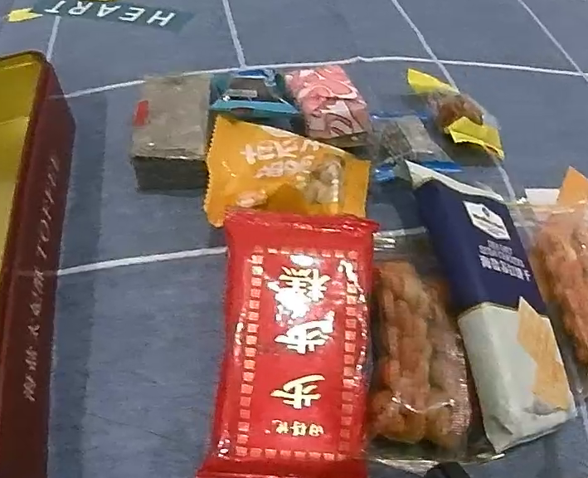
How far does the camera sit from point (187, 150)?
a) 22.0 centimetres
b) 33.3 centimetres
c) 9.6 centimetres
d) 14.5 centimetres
a

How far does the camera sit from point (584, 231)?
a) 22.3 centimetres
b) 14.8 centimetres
a

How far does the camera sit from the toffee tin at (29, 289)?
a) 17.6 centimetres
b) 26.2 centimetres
a

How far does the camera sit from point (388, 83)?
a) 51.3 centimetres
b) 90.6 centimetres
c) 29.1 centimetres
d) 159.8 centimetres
c

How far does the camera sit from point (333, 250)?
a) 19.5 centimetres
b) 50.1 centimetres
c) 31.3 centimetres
a

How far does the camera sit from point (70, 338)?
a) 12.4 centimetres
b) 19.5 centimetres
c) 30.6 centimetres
b

